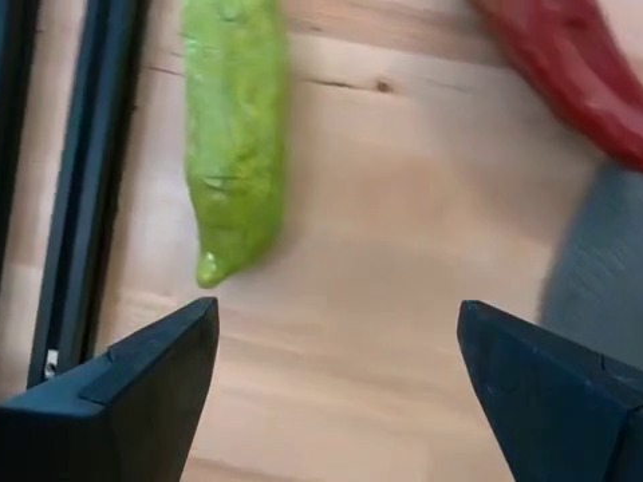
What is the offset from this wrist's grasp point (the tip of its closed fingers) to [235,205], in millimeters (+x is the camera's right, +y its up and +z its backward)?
(-42, 34, -65)

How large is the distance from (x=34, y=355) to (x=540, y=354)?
0.22m

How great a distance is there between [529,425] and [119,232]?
0.19m

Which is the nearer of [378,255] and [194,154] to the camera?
[194,154]

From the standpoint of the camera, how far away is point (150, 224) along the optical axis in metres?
0.21

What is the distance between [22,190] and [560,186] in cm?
25.4

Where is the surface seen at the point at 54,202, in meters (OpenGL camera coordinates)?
(-0.124, 0.018, -0.196)

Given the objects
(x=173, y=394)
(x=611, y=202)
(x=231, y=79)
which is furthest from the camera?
(x=611, y=202)

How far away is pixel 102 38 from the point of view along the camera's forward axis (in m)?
0.19

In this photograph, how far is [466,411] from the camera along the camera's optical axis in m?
0.21

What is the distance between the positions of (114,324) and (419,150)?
6.69 inches

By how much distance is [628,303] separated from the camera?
20.0 cm

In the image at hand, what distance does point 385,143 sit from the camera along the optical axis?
0.670 ft

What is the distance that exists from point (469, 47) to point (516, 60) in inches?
1.21

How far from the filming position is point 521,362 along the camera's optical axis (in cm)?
8.2

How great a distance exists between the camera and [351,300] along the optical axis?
0.21 metres

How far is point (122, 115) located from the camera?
7.89 inches

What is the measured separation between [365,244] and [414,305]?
0.04 meters

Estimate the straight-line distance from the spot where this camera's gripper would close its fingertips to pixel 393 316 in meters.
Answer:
0.10

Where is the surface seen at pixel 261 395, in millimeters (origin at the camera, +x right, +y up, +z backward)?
(-30, -77, -213)

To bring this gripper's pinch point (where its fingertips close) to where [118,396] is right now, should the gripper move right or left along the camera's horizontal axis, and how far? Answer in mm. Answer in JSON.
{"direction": "left", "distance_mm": 35}

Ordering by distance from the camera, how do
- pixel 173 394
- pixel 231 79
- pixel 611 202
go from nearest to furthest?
1. pixel 173 394
2. pixel 231 79
3. pixel 611 202

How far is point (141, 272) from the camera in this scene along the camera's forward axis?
0.21 metres

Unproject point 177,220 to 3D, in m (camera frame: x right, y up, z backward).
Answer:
(-0.069, 0.010, -0.207)

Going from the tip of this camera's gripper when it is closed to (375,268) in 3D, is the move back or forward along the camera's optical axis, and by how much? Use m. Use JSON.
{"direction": "forward", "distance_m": 0.097}

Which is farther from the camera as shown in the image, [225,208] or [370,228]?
[370,228]

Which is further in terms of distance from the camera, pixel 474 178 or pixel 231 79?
pixel 474 178
